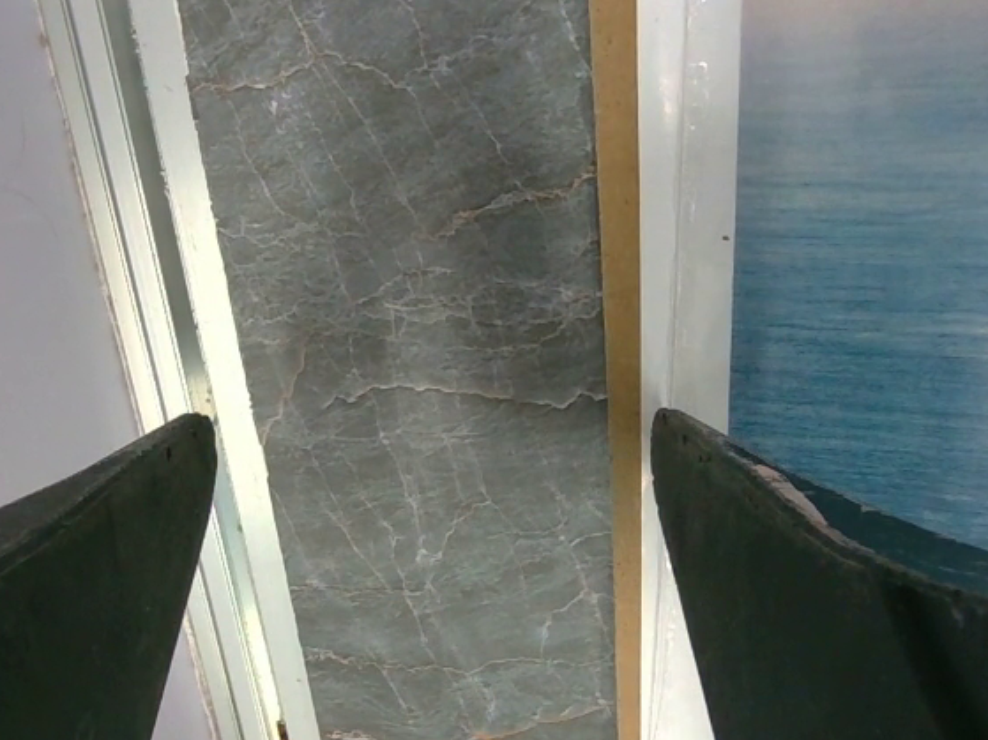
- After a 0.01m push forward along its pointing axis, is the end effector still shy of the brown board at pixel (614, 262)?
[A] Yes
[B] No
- A
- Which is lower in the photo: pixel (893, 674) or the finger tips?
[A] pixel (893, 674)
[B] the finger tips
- A
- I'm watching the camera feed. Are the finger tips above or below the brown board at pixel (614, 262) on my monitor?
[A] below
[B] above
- A
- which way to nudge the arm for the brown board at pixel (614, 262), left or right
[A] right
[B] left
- A
